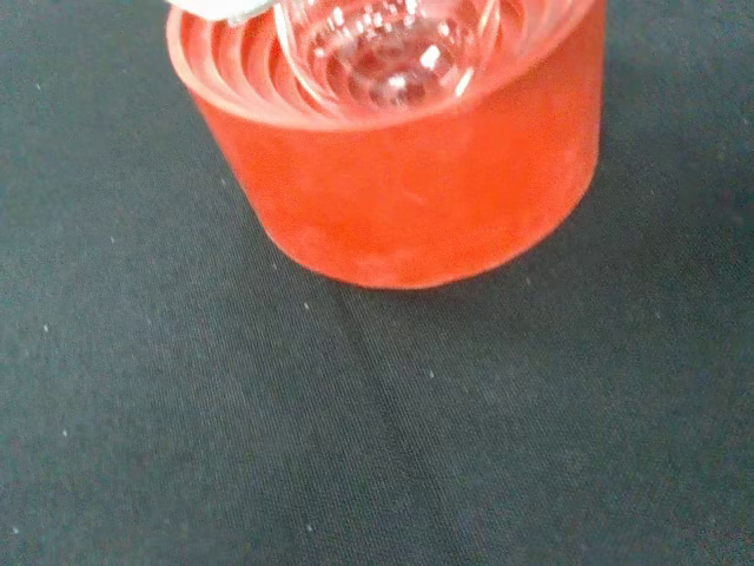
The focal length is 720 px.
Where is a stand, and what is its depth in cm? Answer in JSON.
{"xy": [407, 176], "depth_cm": 13.6}
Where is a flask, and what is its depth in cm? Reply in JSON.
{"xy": [389, 48], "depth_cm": 15.7}
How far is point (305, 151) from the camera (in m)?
0.135
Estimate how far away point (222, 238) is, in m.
0.187
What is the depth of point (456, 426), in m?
0.144
